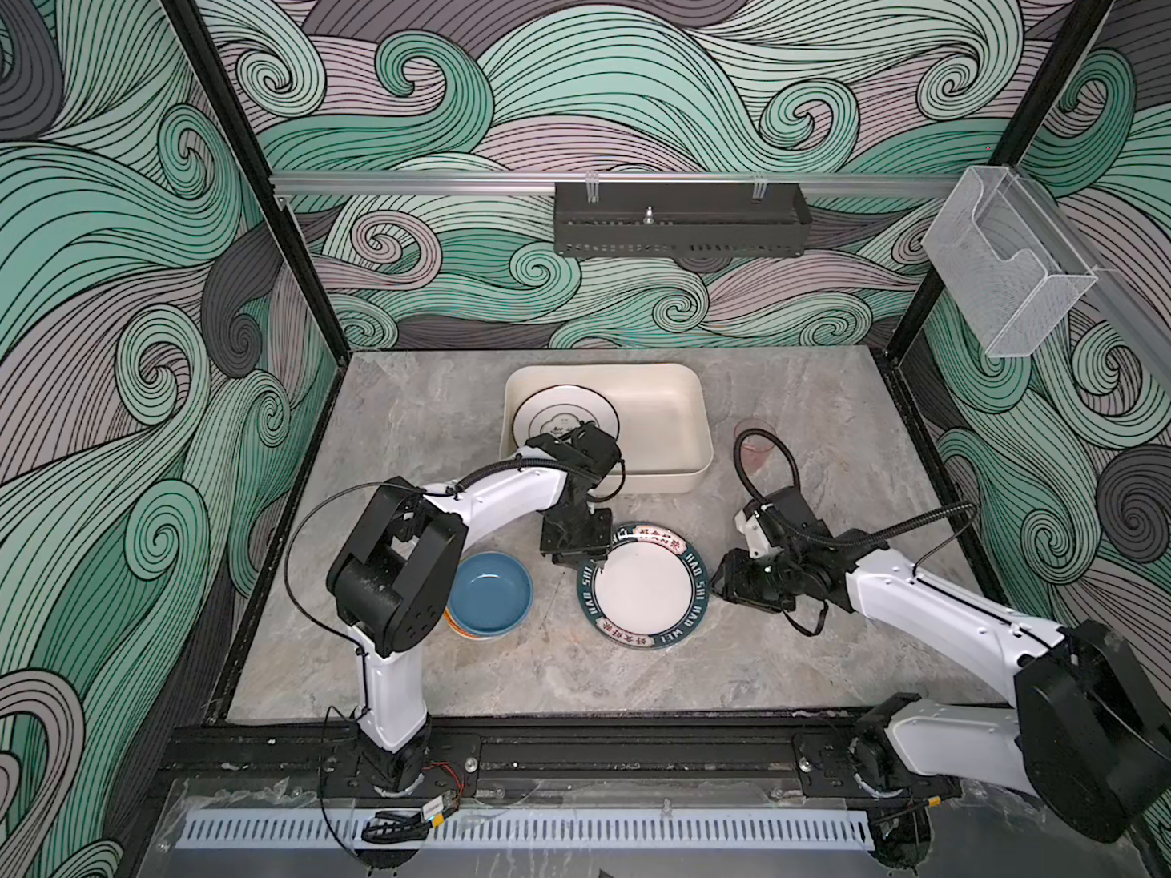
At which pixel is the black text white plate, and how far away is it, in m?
(553, 409), 1.122 m
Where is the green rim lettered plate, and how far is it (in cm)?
(655, 590), 89.3 cm
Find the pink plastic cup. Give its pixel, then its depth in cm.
(756, 454), 99.9 cm
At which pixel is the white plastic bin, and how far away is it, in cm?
(665, 445), 108.8 cm
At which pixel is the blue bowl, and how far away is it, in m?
(492, 595), 0.802 m
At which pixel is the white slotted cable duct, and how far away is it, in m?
(521, 827), 0.711 m
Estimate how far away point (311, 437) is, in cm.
115.8
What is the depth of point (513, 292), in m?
1.189
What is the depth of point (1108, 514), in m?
0.779
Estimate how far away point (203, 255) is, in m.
0.850
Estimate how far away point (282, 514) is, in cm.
104.9
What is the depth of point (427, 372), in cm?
121.4
